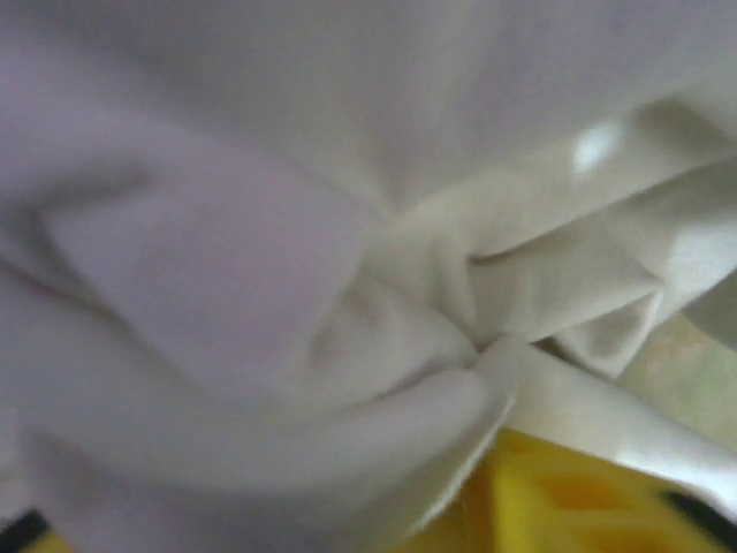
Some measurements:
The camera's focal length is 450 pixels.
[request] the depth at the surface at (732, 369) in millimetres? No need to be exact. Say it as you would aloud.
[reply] one hundred seventy-seven millimetres
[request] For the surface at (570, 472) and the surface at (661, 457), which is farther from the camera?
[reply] the surface at (661, 457)
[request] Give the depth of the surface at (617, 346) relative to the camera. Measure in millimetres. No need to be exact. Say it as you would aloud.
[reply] one hundred thirty-three millimetres
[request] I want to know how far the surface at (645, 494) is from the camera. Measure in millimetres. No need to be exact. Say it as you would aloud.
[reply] sixty-four millimetres
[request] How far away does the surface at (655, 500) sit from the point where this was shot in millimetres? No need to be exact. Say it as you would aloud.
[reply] sixty-two millimetres
